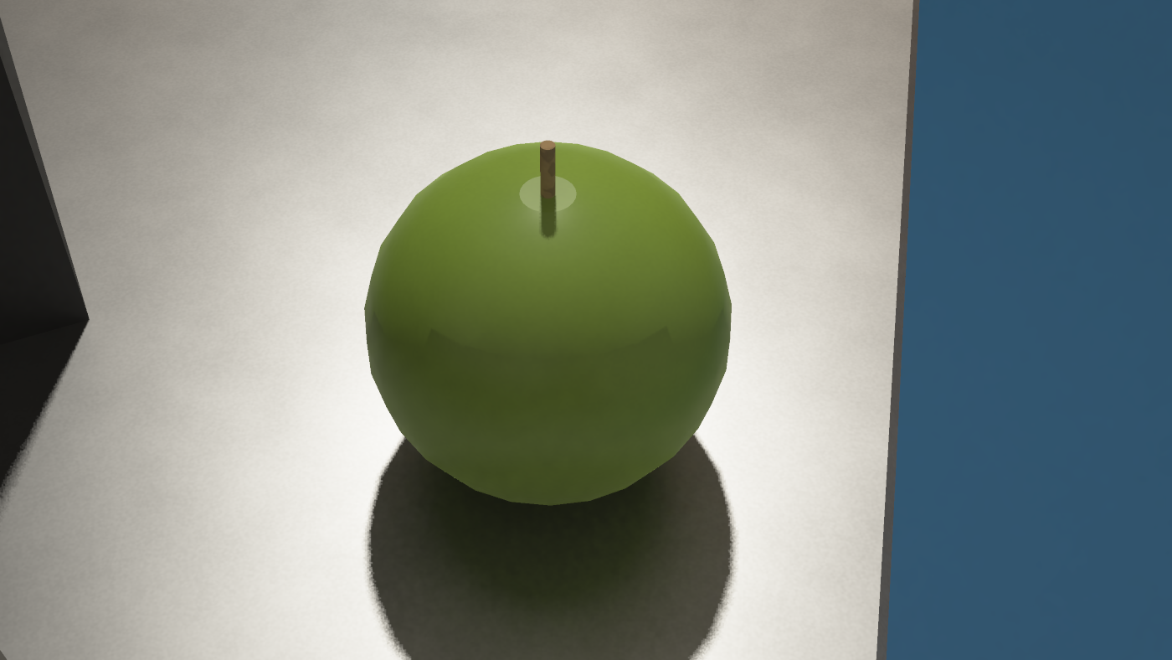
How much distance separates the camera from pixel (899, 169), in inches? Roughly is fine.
13 inches
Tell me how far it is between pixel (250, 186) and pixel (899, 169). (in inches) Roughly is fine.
6 inches
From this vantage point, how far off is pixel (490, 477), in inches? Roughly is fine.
9 inches
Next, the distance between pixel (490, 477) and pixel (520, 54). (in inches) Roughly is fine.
6 inches
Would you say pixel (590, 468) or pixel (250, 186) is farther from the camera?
pixel (250, 186)
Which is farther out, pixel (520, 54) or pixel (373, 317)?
pixel (520, 54)
